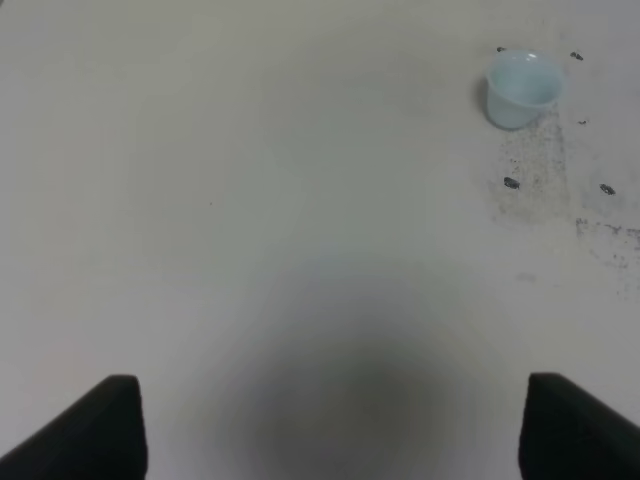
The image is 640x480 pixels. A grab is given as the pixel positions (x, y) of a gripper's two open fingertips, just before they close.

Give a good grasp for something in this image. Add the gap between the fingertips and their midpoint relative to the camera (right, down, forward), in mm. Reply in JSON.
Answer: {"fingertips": [[465, 84], [563, 124]], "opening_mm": 81, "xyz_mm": [148, -110, 479]}

